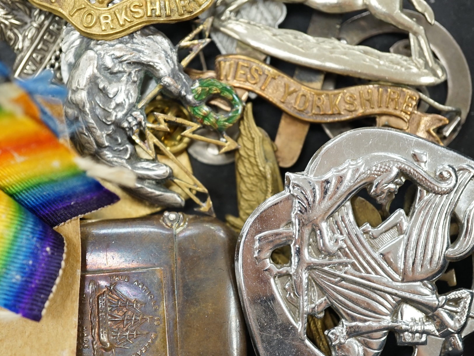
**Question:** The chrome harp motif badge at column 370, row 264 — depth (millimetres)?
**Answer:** 131 millimetres

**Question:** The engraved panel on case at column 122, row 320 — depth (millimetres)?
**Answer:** 131 millimetres

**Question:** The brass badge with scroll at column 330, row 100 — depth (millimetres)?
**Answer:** 146 millimetres

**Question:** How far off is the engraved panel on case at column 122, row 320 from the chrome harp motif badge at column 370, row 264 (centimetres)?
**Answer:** 4.3 centimetres

